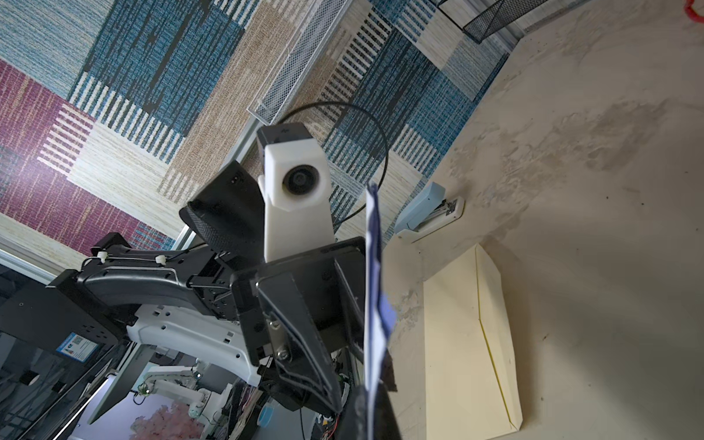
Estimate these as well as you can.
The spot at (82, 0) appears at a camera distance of 24in.
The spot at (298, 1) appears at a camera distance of 26in.
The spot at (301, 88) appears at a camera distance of 27in.
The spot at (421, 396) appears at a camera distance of 14in.
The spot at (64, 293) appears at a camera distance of 14in.
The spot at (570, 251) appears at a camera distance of 11in.
